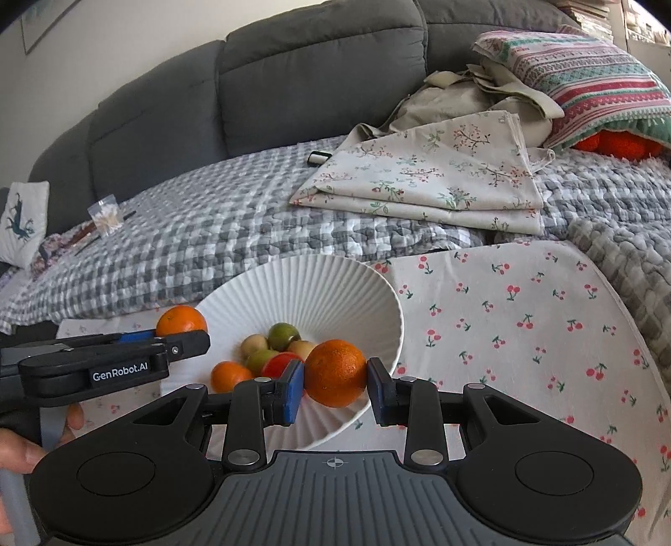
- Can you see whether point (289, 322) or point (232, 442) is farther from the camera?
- point (289, 322)
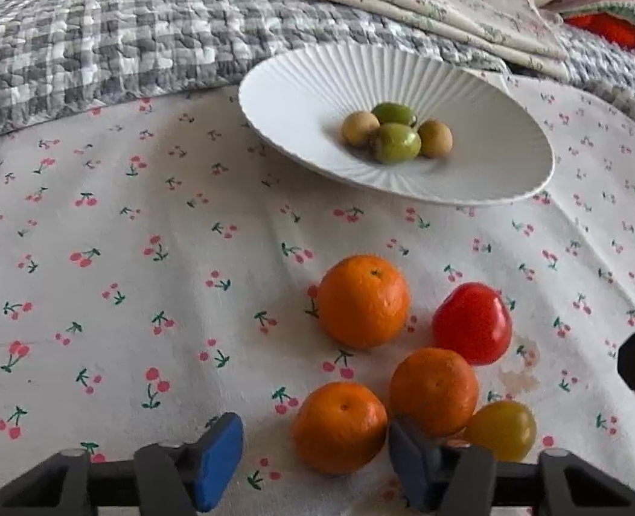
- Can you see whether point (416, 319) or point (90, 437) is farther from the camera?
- point (416, 319)
